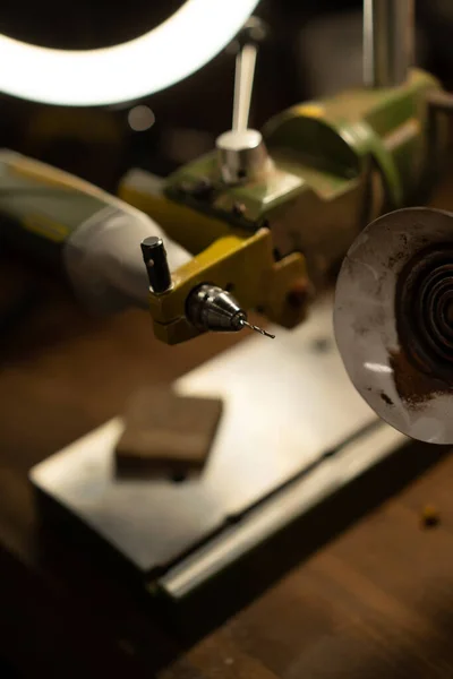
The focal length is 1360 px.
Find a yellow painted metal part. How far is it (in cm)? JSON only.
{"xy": [219, 265], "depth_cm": 50.0}
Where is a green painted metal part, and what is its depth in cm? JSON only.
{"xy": [326, 170], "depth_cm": 54.6}
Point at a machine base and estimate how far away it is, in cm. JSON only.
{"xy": [245, 467], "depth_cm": 57.6}
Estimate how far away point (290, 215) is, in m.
0.523
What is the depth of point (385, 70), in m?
0.565
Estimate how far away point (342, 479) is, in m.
0.574
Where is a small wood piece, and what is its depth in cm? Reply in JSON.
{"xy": [167, 433], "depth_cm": 58.4}
